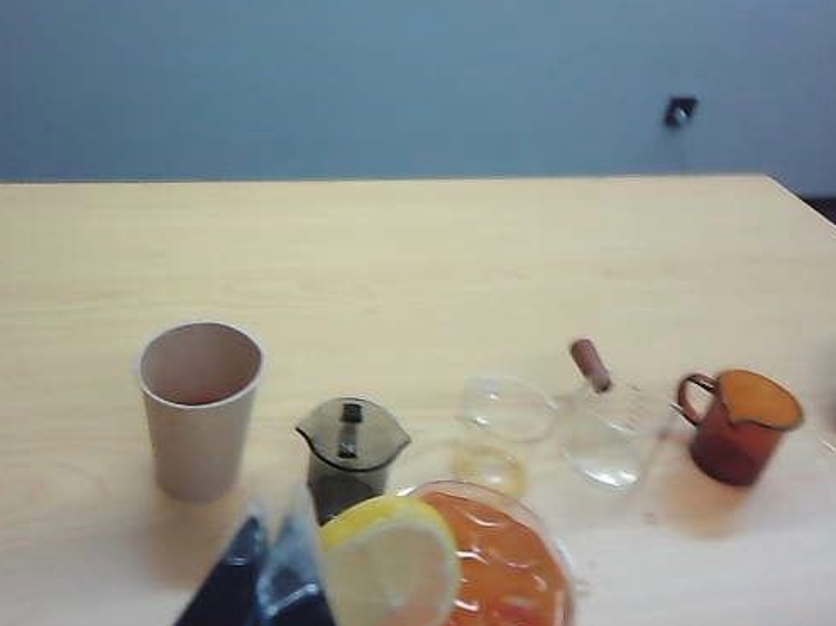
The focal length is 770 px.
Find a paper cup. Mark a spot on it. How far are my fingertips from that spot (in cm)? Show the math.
Where the fingertips would meet: at (267, 550), depth ≈ 9.5 cm
Paper cup: at (197, 411), depth ≈ 42.3 cm
Ahead = object depth - fingertip depth = 42.3 - 9.5 = 32.8 cm
Right of the fingertips ≈ -7.1 cm
Down from the fingertips ≈ 5.6 cm
Total distance = √(ahead² + right² + down²) = √(32.8² + (-7.1)² + 5.6²) = 34.0 cm
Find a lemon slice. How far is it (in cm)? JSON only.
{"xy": [388, 572], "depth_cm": 21.7}
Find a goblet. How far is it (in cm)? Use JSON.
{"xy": [506, 586], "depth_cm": 24.3}
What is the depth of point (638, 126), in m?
2.218
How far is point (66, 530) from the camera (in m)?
0.453
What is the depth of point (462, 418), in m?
0.569
